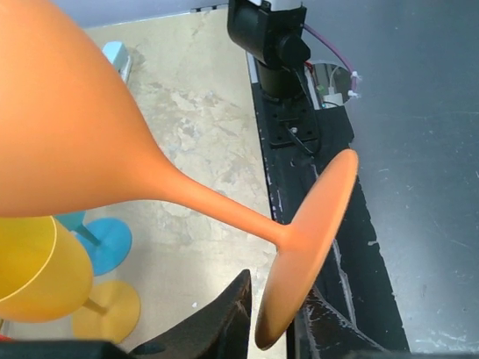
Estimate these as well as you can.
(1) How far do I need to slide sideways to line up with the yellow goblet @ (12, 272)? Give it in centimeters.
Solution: Left 23cm
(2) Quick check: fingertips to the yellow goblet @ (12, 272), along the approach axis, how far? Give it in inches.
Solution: Approximately 4in
